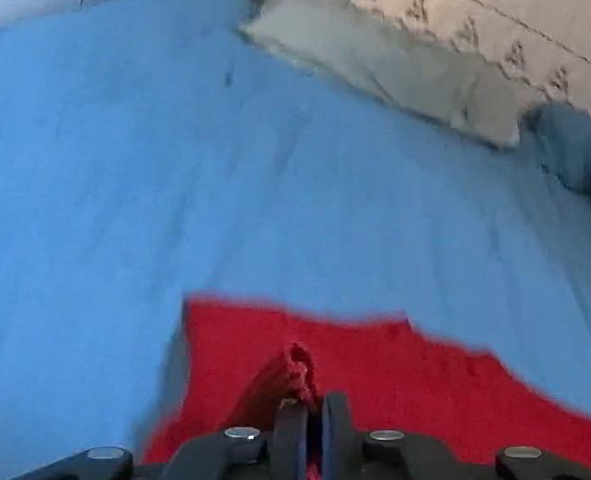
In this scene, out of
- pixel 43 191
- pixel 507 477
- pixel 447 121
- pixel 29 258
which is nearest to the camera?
pixel 507 477

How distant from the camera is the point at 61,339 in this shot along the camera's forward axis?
41.2 centimetres

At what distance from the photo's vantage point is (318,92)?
1.18 m

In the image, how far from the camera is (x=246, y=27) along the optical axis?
51.38 inches

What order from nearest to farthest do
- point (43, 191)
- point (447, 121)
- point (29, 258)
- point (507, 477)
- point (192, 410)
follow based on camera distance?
point (507, 477) < point (192, 410) < point (29, 258) < point (43, 191) < point (447, 121)

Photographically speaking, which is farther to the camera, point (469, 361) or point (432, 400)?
point (469, 361)

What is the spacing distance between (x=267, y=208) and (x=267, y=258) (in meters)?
0.10

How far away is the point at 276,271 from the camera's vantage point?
600 millimetres

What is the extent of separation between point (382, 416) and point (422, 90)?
100.4 centimetres

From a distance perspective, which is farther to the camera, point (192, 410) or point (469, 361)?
point (469, 361)

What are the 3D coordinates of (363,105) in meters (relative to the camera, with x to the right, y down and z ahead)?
(0.135, -0.271, 1.231)

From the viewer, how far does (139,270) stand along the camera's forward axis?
1.689 feet

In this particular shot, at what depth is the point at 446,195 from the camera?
97.5cm

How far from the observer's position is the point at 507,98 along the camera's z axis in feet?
4.60

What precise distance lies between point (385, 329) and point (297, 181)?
0.27 m

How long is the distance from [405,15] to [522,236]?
94.3cm

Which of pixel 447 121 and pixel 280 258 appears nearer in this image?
pixel 280 258

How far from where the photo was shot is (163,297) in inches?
19.68

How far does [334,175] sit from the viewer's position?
2.808 ft

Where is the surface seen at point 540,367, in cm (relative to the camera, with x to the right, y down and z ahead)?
(26.8, 13.9, 63.5)

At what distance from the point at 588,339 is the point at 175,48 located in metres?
0.82

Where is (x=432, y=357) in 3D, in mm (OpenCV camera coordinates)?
(128, 110, 566)

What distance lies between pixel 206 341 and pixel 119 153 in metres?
0.29
